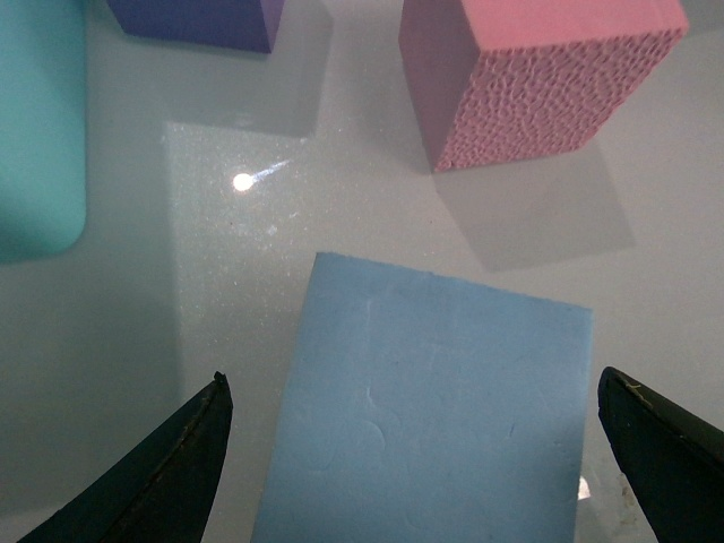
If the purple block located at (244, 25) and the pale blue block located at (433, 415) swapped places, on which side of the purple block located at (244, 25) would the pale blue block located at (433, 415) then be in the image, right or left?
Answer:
left
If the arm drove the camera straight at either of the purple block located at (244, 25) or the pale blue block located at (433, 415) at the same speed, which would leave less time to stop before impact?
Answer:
the pale blue block
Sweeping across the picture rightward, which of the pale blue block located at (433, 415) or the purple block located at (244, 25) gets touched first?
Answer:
the purple block
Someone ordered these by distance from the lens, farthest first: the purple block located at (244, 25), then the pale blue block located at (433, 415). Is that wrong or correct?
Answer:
correct
